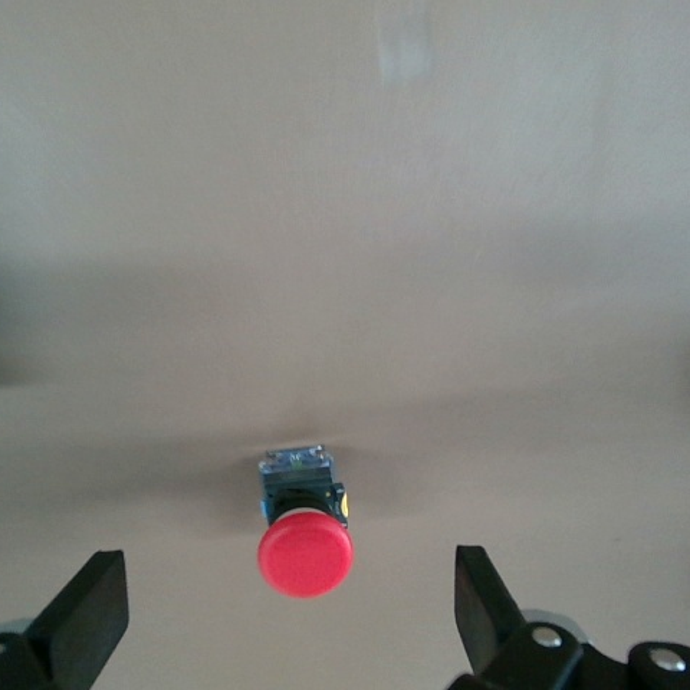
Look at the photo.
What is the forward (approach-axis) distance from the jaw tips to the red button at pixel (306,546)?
5.7 centimeters
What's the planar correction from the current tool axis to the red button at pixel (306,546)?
right: 0.1 centimeters; down: 2.1 centimeters
